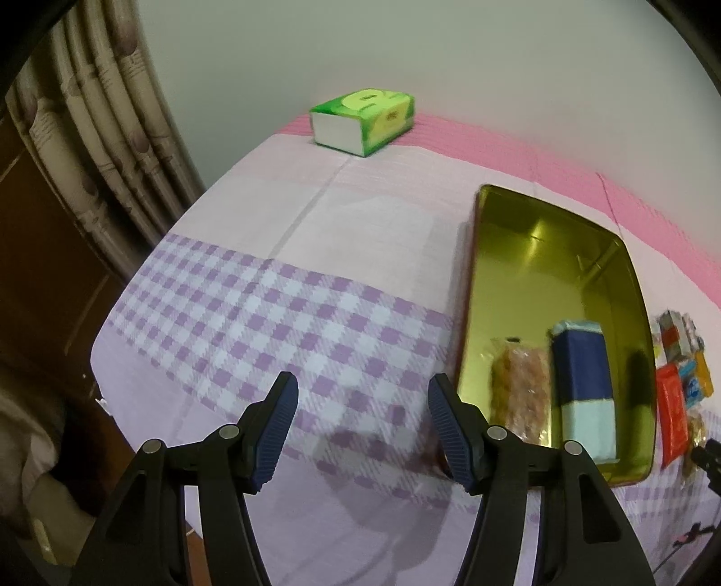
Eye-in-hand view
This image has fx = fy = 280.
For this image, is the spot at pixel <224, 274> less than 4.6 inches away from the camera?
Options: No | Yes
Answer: No
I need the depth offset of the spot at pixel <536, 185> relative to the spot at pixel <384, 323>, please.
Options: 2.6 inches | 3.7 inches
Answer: 3.7 inches
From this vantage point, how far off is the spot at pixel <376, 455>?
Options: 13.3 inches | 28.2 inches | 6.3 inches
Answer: 6.3 inches
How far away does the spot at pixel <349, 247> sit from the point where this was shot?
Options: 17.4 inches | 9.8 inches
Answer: 9.8 inches
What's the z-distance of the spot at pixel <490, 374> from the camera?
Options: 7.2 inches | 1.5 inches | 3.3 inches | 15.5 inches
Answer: 7.2 inches
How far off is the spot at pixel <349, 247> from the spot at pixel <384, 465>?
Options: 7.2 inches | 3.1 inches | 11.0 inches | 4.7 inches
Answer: 7.2 inches
